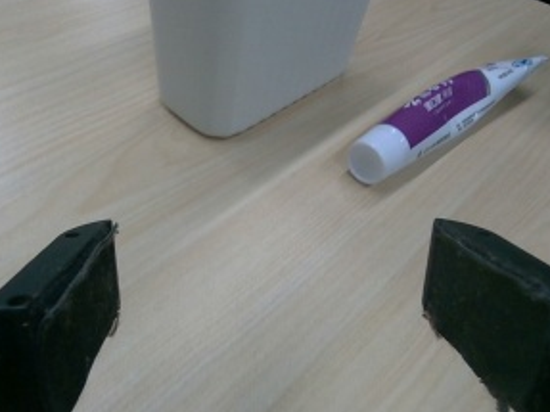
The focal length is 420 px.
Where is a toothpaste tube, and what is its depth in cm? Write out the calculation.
Location: (443, 112)
Edge pixels: (431, 87), (461, 134)
Span in the image = √((461 − 431)² + (134 − 87)²) = 56 px
Physical span ≈ 3.7 cm
Distance = focal length × physical span / span in the image = 420 × 3.7 / 56 = 27.8 cm
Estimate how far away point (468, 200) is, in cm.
25.1
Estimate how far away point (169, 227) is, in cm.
21.5
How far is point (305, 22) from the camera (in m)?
0.233
